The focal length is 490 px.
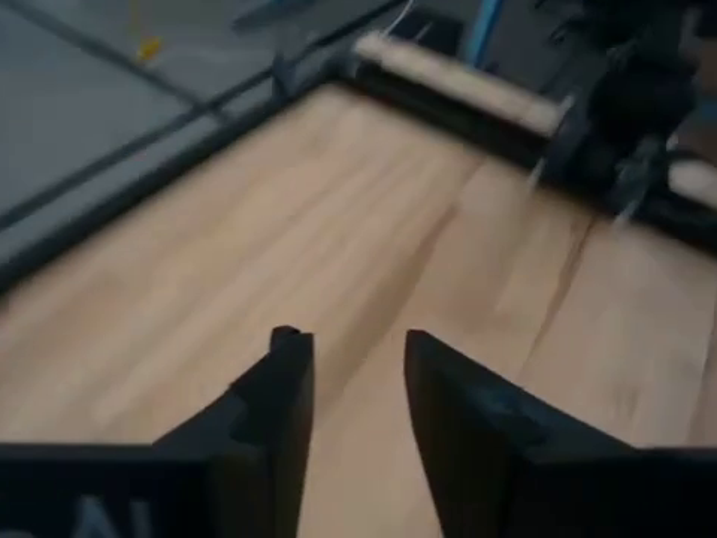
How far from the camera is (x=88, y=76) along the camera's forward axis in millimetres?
2103

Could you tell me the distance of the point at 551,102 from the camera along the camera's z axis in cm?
75.0

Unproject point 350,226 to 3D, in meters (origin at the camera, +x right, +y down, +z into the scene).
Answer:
(-0.010, -0.044, 0.502)

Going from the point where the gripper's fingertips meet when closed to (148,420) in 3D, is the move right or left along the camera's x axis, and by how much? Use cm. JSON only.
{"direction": "left", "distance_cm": 15.5}

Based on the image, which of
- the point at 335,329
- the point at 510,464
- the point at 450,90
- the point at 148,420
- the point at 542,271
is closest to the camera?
the point at 510,464

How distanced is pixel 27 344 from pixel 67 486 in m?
0.407

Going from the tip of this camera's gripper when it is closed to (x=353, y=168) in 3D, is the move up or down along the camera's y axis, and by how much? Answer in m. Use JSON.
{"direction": "up", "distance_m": 0.137}

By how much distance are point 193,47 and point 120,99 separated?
0.557m

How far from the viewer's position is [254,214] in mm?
491

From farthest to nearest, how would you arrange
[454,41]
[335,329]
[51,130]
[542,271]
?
1. [454,41]
2. [51,130]
3. [542,271]
4. [335,329]

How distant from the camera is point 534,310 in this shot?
47.0 cm

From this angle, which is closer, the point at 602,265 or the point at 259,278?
the point at 259,278

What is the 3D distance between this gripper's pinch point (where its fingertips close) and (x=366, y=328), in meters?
0.315

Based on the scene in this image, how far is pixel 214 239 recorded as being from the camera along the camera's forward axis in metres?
0.459

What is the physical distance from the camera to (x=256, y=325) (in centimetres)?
40.6

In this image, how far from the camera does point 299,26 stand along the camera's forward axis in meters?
2.705

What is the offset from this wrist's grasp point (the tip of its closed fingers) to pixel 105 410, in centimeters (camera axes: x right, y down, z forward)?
(-18.7, 8.3, 22.8)

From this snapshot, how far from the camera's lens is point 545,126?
671 mm

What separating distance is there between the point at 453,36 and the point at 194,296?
2.531 metres

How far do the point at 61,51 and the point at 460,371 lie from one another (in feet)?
9.100

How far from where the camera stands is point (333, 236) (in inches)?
19.23

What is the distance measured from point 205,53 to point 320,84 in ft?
6.562

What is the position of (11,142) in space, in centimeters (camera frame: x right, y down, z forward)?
(-133.9, -48.7, 176.0)

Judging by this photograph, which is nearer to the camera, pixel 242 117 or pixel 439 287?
pixel 439 287

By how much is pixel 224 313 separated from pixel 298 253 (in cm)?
9.6

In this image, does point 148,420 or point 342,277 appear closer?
point 148,420

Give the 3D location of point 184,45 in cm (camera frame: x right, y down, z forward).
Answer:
(-88.1, -112.8, 238.2)
